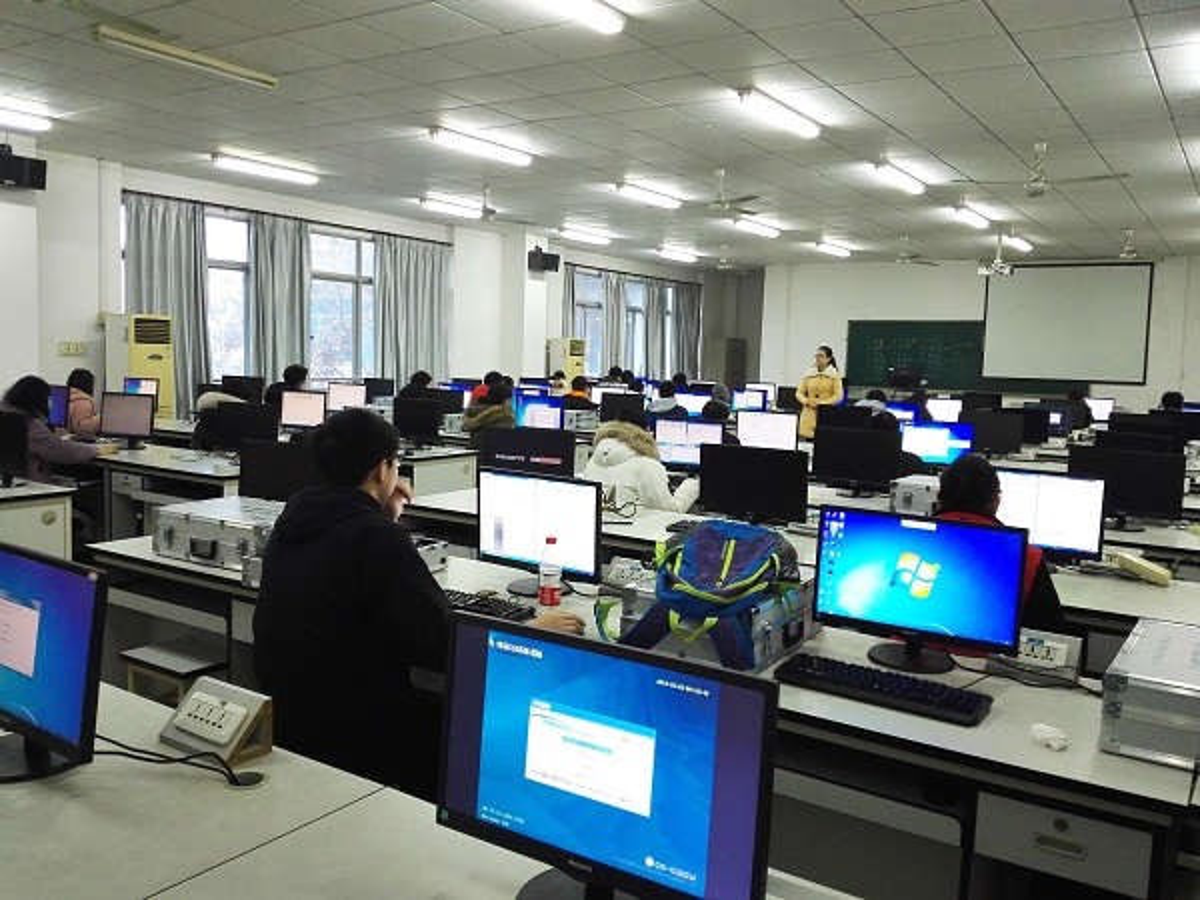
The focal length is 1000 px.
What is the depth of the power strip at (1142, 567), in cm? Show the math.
Endpoints: (1113, 555), (1171, 582)
Real size ≈ 22.9 cm
Size in the image = √((1171 - 1113)² + (582 - 555)²) = 64 px
Distance from the camera = focal length × real size / size in the image = 1000 × 22.9 / 64 = 357.8 cm
